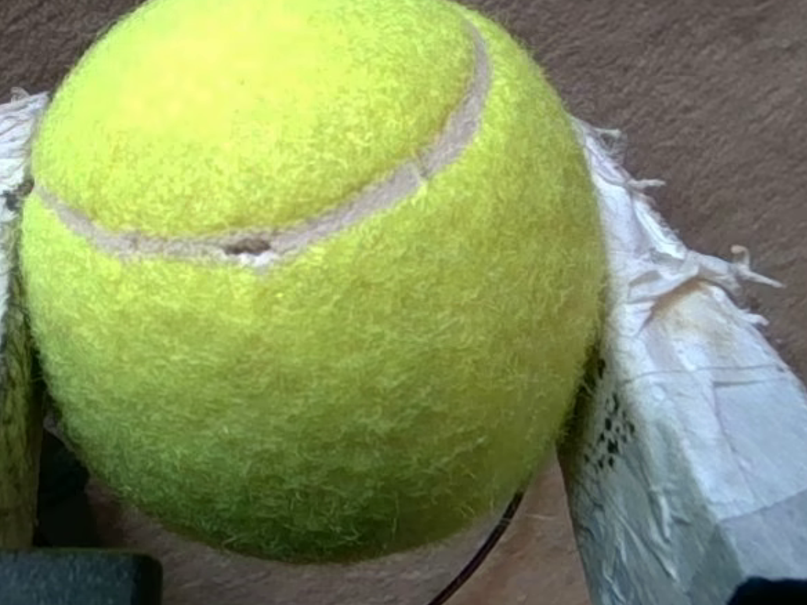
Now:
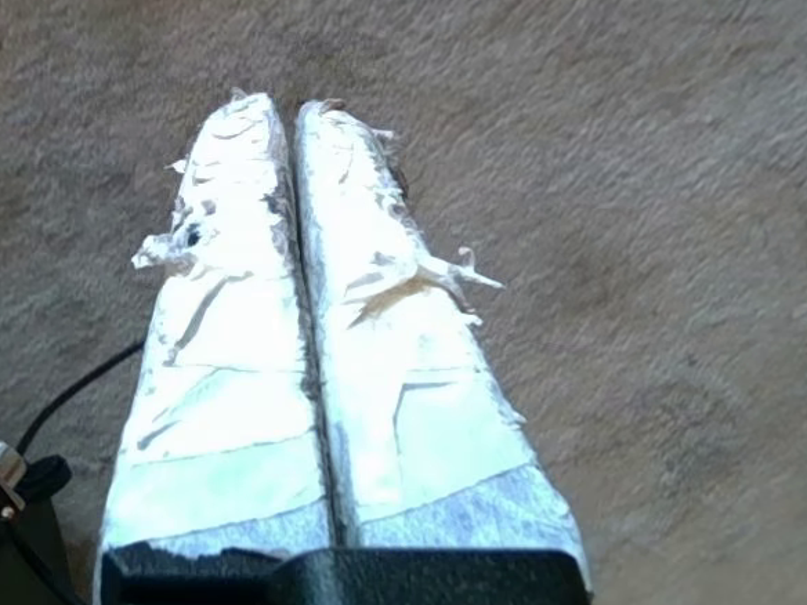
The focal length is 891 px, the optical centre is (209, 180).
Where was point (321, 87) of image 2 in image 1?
hidden
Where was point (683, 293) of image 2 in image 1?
[748, 235]
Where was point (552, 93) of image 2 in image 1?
[607, 22]
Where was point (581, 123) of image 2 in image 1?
[639, 55]
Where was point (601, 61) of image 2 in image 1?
out of view
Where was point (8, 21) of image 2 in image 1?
out of view
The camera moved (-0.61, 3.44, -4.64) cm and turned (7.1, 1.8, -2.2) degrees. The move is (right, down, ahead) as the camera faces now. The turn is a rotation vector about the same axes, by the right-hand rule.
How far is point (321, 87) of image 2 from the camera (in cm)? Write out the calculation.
Match in image 1: hidden, so can't triangulate
Depth ≈ 52.6 cm
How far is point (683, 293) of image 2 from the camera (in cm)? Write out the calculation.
Match in image 1: (748, 235)
Lens distortion: small
Corrected for the turn = (748, 235) rotated by (-7.1, -1.8, 2.2) degrees = (714, 365)
Parallax in y = 365 - 293 = 72 px
Pixels from centre = 365 - 180 = 185 px
Depth = (focal length * move down - pixels from centre * move ahead) / parallax = (891 * 3.44 - 185 * (-4.64)) / 72 = (3065.04 - (-858.4)) / 72 = 3923.44 / 72 = 54.5 cm
